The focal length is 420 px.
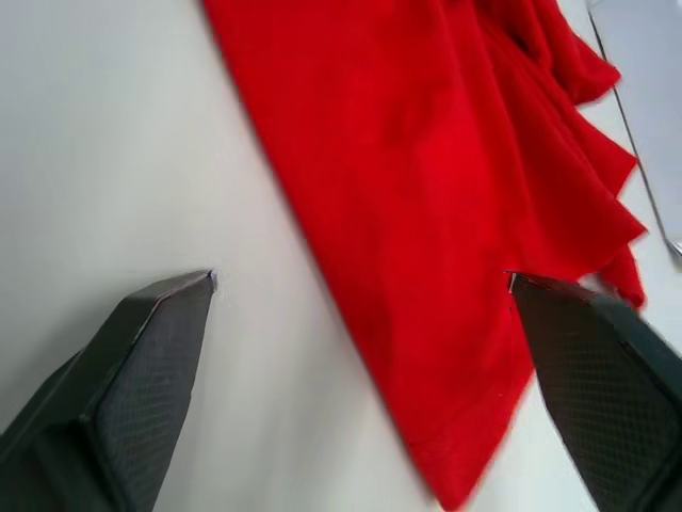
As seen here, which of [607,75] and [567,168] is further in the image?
[607,75]

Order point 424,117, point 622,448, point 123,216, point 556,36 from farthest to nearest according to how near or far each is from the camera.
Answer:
point 556,36 > point 424,117 > point 123,216 > point 622,448

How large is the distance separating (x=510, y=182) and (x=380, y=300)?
10.2 centimetres

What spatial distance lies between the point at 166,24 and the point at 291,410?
0.104 metres

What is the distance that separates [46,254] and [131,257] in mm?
15

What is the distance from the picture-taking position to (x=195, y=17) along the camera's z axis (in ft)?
0.372

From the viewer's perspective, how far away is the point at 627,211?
0.637 feet

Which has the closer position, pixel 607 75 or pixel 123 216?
pixel 123 216

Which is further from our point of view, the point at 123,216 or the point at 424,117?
the point at 424,117

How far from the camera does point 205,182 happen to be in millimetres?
102

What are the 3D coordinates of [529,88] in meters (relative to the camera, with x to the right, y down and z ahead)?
(0.099, -0.087, 0.217)

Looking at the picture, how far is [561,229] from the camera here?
7.91 inches

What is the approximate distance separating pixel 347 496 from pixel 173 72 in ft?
0.379

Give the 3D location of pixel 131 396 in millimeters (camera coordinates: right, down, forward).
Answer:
(-31, 21, 61)

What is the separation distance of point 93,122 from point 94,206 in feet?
0.065

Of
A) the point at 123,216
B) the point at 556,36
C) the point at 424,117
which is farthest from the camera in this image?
the point at 556,36

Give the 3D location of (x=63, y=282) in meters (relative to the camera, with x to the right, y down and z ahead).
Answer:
(-0.053, 0.006, 0.078)

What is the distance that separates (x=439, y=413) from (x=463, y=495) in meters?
0.024

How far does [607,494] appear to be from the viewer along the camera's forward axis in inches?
2.61

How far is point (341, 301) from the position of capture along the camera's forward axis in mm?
117

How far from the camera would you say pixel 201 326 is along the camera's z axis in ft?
0.300

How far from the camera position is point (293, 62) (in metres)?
0.124

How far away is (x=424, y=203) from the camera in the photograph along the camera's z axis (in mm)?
135
